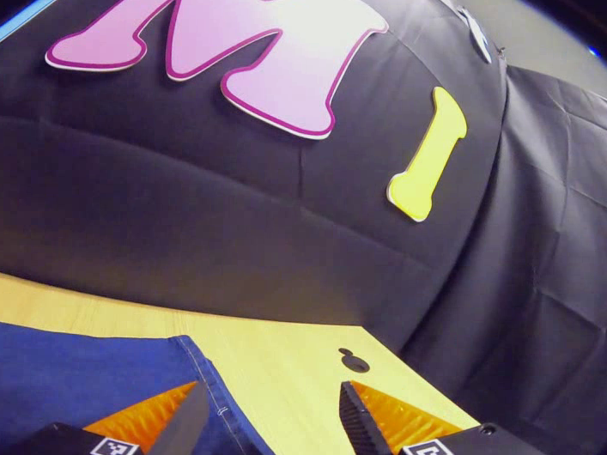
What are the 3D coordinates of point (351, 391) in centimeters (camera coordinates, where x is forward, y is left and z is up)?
(12.2, -2.9, -9.8)

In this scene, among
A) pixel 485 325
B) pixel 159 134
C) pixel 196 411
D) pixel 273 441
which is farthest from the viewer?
pixel 485 325

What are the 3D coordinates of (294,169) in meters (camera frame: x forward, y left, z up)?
(0.333, 0.011, 0.082)

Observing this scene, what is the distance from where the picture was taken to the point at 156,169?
25.7 centimetres

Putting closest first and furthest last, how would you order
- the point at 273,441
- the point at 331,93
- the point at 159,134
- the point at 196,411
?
the point at 196,411 < the point at 273,441 < the point at 159,134 < the point at 331,93

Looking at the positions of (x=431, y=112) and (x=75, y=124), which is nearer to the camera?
(x=75, y=124)

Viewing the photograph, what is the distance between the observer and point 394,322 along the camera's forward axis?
24.16 inches

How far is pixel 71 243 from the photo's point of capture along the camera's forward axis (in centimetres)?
23.9

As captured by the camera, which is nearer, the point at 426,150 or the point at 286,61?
the point at 286,61

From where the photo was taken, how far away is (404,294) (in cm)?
58.1

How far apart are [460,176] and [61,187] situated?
0.673 m

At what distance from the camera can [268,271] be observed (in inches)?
15.09

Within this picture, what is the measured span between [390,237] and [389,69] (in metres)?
0.324

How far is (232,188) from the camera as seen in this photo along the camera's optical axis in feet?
1.009

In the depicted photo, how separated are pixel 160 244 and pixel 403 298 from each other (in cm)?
52.2

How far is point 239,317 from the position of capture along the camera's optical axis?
0.400m

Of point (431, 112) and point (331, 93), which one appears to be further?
point (431, 112)

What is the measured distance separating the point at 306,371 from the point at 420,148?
0.438 meters

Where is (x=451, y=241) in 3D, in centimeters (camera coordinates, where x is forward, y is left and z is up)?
(59.1, -35.4, -2.7)

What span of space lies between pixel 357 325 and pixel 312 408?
1.044 ft

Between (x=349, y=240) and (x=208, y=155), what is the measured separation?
254 mm

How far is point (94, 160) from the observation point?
0.714 ft

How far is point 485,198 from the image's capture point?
2.077 feet
